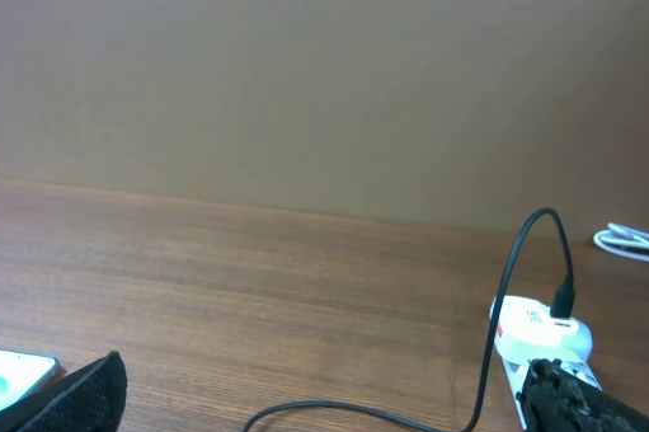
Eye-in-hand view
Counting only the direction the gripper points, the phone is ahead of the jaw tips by 16.6 cm.
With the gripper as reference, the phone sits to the left.
